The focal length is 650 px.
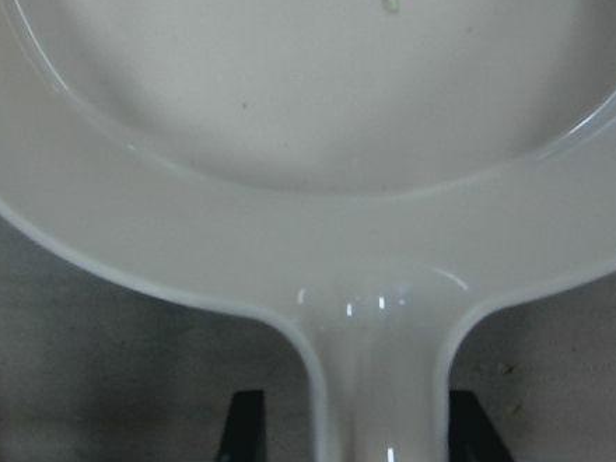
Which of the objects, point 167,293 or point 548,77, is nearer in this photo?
point 167,293

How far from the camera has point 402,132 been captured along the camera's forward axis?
0.194 metres

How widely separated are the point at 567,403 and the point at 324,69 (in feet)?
0.439

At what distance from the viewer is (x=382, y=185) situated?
0.648 feet

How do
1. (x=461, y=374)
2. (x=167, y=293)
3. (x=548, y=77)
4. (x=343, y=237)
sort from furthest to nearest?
(x=461, y=374) → (x=548, y=77) → (x=343, y=237) → (x=167, y=293)

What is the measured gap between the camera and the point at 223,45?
0.189m

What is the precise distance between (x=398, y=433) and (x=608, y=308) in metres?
0.107

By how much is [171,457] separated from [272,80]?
0.426ft

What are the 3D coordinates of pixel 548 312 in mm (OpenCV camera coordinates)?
(76, 26, 209)

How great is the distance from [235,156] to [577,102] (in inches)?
4.05

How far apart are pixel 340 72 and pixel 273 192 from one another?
41 mm

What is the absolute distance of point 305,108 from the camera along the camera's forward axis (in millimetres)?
193

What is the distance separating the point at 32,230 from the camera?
13.4 cm

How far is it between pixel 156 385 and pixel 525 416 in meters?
0.122

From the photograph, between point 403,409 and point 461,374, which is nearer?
point 403,409

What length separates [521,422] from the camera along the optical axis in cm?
21.8

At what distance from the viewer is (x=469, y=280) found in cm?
14.2

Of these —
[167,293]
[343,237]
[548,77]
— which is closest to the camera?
[167,293]

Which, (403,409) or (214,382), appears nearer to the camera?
(403,409)

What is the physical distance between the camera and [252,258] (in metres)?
0.155

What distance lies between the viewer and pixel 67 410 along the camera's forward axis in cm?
22.0

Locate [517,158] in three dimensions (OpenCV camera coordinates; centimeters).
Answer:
(6.3, -2.2, 19.4)

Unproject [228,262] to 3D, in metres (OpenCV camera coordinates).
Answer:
(-0.018, 0.007, 0.151)
